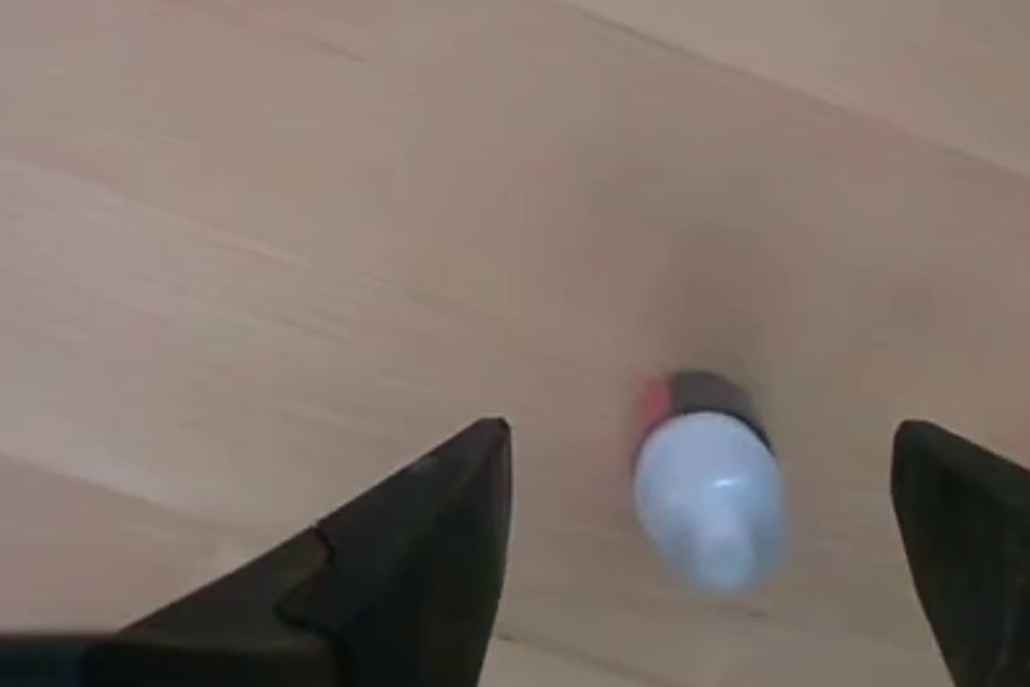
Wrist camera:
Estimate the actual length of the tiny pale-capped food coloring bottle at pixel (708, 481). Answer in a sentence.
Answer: Judging from the image, the tiny pale-capped food coloring bottle at pixel (708, 481) is about 1.3 inches long.
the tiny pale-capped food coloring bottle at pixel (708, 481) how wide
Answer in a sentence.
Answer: To fit around the tiny pale-capped food coloring bottle at pixel (708, 481), the fingers should spread 0.8 inches.
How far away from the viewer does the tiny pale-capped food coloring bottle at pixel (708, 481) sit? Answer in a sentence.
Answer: The tiny pale-capped food coloring bottle at pixel (708, 481) is at a depth of 4.3 inches.
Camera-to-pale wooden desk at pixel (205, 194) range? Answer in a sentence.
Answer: Seen from the camera, the pale wooden desk at pixel (205, 194) lies at a depth of 4.9 inches.
